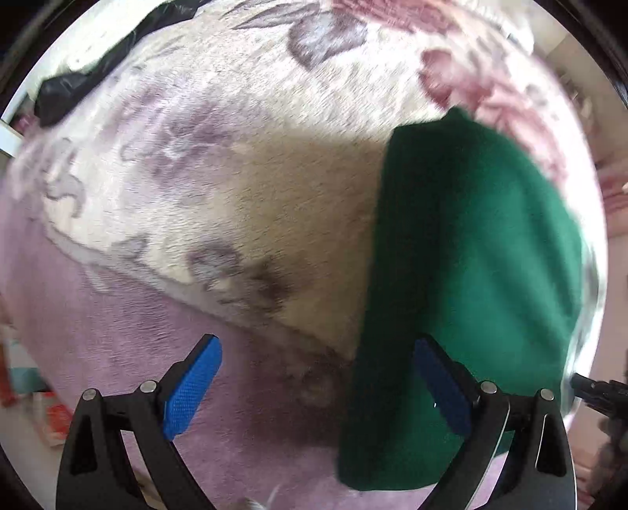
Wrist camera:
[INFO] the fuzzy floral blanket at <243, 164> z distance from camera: 7.7 inches
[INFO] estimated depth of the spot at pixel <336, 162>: 8.1 inches
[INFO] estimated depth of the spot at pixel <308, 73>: 8.6 inches
